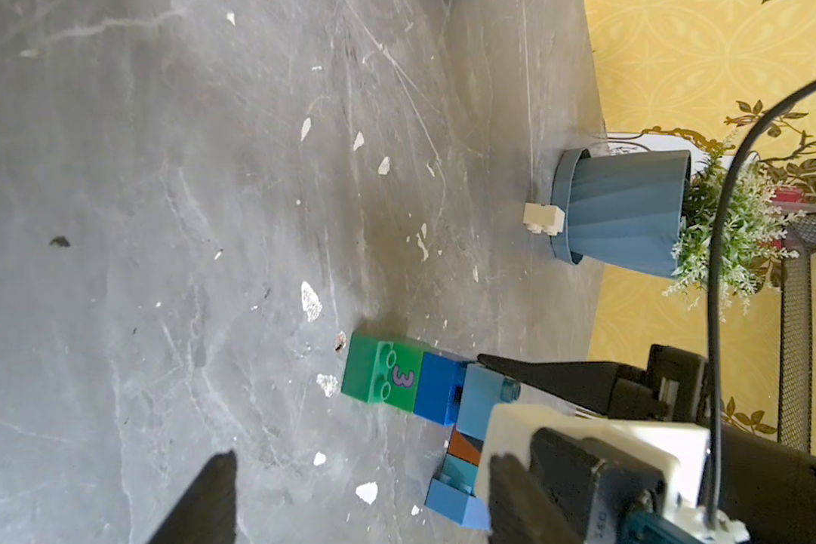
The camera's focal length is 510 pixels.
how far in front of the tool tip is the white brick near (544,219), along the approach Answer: Only counting the approach direction, the white brick near (544,219) is forward of the fingertip plane by 14.6 inches.
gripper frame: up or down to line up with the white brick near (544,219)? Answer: For pointing at the white brick near (544,219), the required vertical shift in gripper coordinates is down.
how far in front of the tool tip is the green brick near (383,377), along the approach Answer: Only counting the approach direction, the green brick near (383,377) is forward of the fingertip plane by 5.7 inches.
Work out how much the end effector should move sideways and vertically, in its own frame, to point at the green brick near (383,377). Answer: The in-plane displacement from the gripper axis to the green brick near (383,377) amounts to 0.6 inches right and 4.7 inches down.
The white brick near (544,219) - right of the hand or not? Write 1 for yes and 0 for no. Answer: 1
